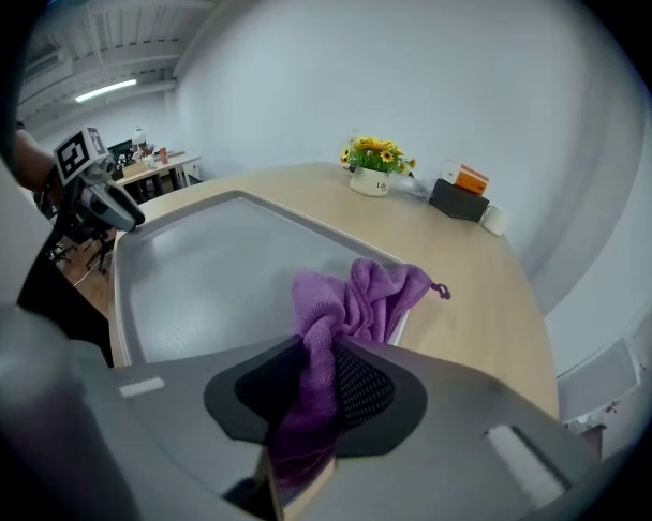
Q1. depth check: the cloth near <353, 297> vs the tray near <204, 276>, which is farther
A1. The tray

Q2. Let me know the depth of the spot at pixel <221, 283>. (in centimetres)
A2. Roughly 15.5 centimetres

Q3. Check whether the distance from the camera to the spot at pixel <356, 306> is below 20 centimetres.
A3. Yep

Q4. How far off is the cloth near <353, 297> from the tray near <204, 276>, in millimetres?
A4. Roughly 165 millimetres

